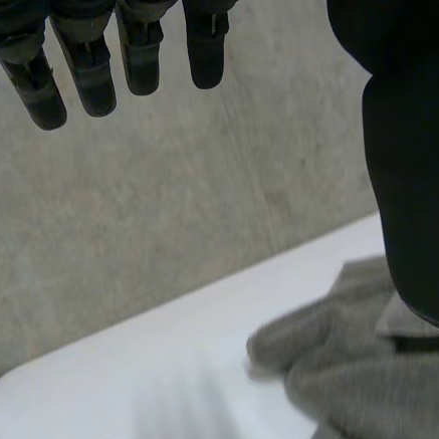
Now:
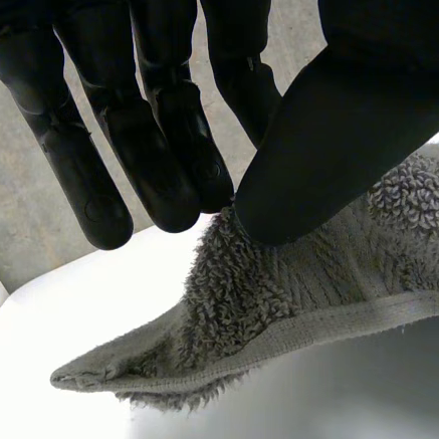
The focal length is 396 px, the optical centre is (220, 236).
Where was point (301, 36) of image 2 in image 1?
[265, 157]
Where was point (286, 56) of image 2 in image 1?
[251, 173]
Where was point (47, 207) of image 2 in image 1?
[29, 304]
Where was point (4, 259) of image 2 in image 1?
out of view
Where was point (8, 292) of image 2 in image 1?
out of view
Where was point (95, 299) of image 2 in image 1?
[72, 415]
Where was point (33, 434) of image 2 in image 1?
out of view
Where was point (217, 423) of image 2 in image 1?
out of view
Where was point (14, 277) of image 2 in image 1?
out of view
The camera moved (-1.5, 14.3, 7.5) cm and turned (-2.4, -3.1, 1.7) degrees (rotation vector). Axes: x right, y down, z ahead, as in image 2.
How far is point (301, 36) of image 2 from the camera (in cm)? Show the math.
In image 1: (265, 157)
Lens distortion: small
With the camera's turn undone = (265, 157) rotated by (2.4, 3.1, -1.7) degrees = (285, 137)
Parallax in y = 137 − 36 = 101 px
Pixels from centre = 137 − 236 = -99 px
Depth = (focal length × move down − pixels from centre × move ahead) / parallax = (396 × 14.3 − (-99) × 7.5) / 101 = (5662.8 − (-742.5)) / 101 = 6405.3 / 101 = 63.4 cm
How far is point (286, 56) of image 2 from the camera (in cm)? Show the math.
In image 1: (251, 173)
Lens distortion: small
With the camera's turn undone = (251, 173) rotated by (2.4, 3.1, -1.7) degrees = (271, 154)
Parallax in y = 154 − 56 = 98 px
Pixels from centre = 154 − 236 = -82 px
Depth = (focal length × move down − pixels from centre × move ahead) / parallax = (396 × 14.3 − (-82) × 7.5) / 98 = (5662.8 − (-615)) / 98 = 6277.8 / 98 = 64.1 cm
